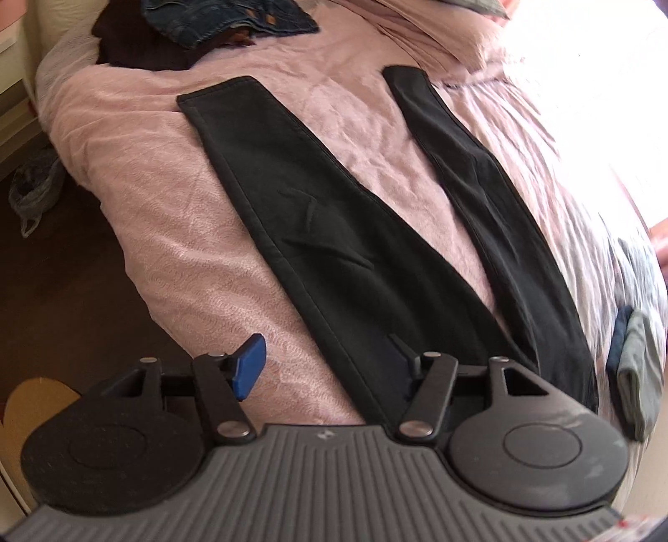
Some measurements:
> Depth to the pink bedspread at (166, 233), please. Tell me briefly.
11.8 in from the camera.
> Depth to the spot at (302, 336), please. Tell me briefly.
11.7 in from the camera.
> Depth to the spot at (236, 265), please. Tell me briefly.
11.8 in from the camera.
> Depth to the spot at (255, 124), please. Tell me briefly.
15.4 in from the camera.
